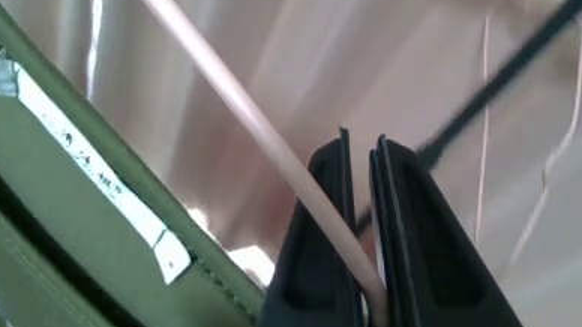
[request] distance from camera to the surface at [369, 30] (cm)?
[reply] Around 71.1 centimetres.
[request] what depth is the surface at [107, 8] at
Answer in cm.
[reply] Around 81.4 centimetres.
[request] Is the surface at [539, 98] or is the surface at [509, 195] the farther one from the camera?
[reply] The surface at [509, 195].
